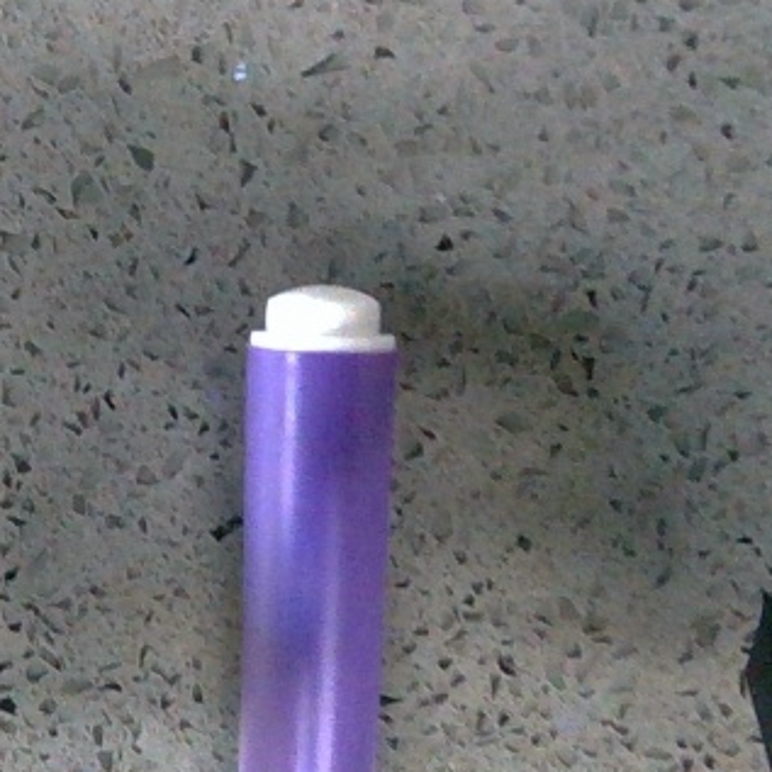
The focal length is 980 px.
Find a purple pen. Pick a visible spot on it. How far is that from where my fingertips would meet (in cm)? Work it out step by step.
Where the fingertips would meet: at (343, 631), depth ≈ 10.2 cm
Purple pen: at (320, 356), depth ≈ 9.8 cm
Forward = object depth - fingertip depth = 9.8 - 10.2 = -0.4 cm
Right of the fingertips ≈ -0.3 cm
Down from the fingertips ≈ -2.8 cm
Total distance = sqrt(forward^2 + right^2 + down^2) = sqrt((-0.4)^2 + (-0.3)^2 + (-2.8)^2) = 2.8 cm
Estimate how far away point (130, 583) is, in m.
0.11
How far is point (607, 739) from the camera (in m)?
0.11
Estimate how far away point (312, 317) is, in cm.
9.9
